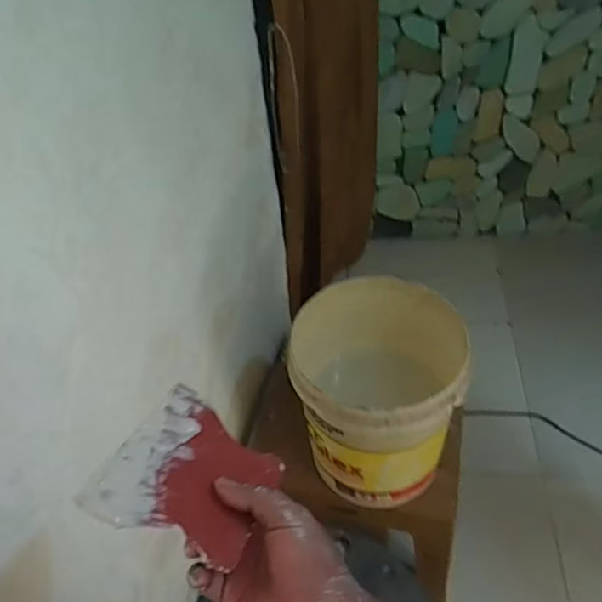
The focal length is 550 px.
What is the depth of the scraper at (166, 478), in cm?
38.9
